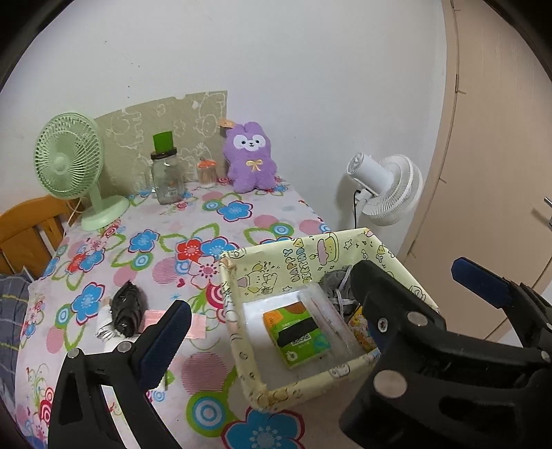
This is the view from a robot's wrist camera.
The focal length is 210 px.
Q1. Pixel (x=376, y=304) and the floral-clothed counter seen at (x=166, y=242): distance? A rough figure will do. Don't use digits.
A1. Forty-one centimetres.

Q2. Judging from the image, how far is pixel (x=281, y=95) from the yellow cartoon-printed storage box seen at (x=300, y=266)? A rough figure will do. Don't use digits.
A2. Fifty-seven centimetres.

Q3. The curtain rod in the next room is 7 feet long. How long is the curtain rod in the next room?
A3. The curtain rod in the next room is 7 feet long.

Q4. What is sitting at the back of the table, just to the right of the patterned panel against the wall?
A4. A purple plush toy

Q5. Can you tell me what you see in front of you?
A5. I see a table with a flowered cloth holding a green fan, a jar with a green lid, a purple plush toy and a yellow cartoon-printed bin with items in it, with a white fan near the wall and black gripper parts in the foreground.

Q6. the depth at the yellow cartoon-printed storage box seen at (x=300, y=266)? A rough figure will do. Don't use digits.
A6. Twenty-six centimetres.

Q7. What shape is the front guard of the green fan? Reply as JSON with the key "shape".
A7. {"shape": "round"}

